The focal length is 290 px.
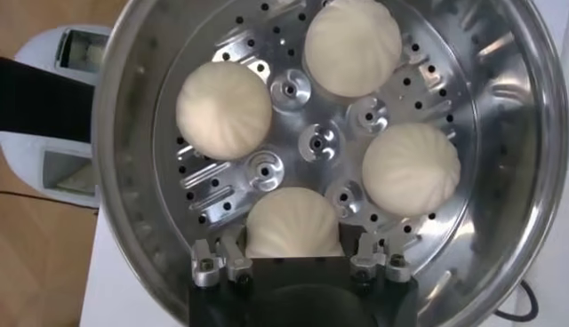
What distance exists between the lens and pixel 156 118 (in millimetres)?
247

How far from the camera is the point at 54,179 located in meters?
0.933

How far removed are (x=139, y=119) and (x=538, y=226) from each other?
0.941 feet

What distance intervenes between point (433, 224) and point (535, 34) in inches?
5.94

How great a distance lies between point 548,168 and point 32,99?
3.043ft

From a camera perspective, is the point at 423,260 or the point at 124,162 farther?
the point at 423,260

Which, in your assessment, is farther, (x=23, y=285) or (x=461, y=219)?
(x=23, y=285)

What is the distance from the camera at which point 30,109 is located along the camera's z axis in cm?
68.7

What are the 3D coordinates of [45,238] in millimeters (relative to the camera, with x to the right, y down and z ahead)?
(-957, 278, 1152)

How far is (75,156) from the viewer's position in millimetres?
979

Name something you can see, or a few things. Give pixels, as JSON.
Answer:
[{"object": "cream-white baozi", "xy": [292, 222]}]

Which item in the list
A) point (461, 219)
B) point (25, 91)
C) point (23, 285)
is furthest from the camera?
point (23, 285)

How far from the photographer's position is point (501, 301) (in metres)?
0.187

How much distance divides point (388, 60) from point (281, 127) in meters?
0.100

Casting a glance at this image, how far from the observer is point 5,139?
891 mm

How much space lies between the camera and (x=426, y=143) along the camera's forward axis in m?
0.223

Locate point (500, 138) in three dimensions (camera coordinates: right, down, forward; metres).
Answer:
(0.158, -0.022, 0.213)

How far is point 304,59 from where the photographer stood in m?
0.255
